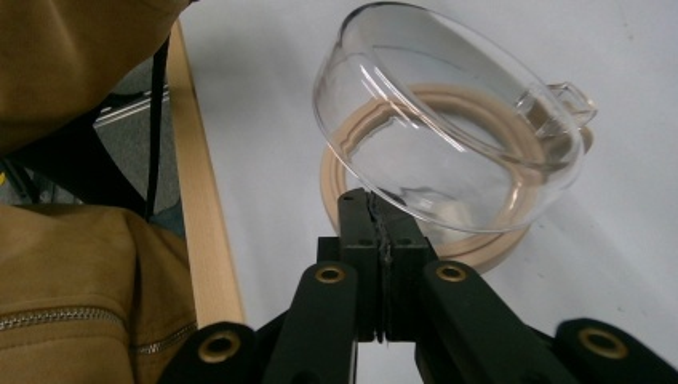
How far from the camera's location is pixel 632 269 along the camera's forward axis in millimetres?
180

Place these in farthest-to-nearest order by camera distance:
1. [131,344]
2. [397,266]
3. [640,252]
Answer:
[131,344]
[640,252]
[397,266]

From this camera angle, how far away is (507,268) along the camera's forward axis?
0.19 meters

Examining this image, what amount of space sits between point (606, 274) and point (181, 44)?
14.84 inches

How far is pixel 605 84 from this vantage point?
0.767ft

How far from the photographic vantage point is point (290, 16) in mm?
322

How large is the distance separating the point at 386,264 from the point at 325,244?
19 mm

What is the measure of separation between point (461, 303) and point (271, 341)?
0.113 ft

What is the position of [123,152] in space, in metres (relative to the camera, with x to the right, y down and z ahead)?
(-0.723, -0.131, 1.165)

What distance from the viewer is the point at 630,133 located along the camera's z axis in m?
0.21

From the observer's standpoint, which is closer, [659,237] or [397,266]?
[397,266]

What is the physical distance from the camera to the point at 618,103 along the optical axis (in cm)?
22.6

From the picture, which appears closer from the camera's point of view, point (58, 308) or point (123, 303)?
point (58, 308)

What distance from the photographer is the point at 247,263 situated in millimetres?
219

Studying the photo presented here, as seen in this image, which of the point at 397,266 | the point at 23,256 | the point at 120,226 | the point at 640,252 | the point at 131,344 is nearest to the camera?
the point at 397,266

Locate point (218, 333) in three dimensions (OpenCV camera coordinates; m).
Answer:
(-0.020, 0.024, 0.058)

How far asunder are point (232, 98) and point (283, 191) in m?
0.10

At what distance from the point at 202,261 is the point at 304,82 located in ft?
0.52

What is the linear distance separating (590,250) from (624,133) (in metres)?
0.08

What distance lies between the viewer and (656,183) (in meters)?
0.20

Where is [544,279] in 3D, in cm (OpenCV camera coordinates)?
(11.1, 4.7, 18.5)

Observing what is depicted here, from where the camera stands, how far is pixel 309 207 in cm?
23.0

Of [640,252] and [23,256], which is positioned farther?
[23,256]
